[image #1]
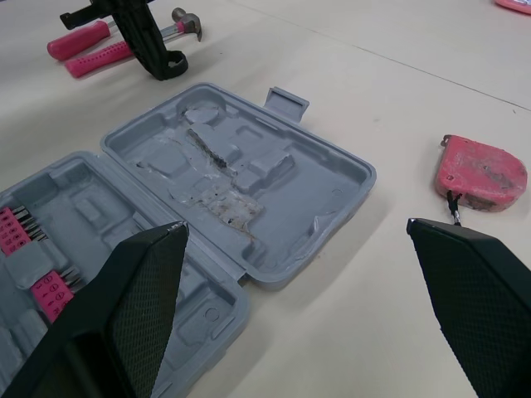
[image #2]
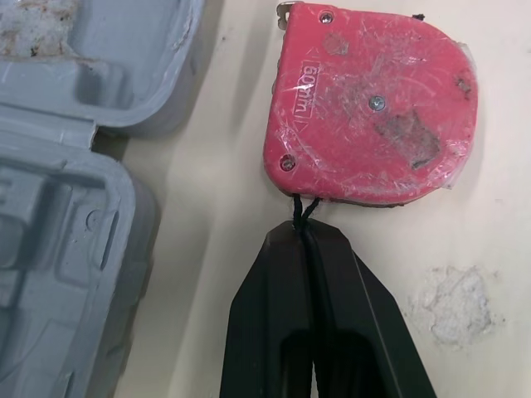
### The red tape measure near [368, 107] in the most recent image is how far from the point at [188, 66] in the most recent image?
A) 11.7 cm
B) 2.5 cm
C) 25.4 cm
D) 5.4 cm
D

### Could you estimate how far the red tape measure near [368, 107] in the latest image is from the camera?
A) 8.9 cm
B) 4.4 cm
A

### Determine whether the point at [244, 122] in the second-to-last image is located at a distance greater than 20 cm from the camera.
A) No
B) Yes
B

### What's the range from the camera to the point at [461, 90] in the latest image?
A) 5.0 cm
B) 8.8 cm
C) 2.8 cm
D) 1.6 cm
B

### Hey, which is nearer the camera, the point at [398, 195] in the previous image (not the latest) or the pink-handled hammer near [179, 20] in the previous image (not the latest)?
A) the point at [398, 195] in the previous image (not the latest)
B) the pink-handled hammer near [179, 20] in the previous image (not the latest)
A

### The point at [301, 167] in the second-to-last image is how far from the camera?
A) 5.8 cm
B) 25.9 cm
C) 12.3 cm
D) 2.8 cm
B

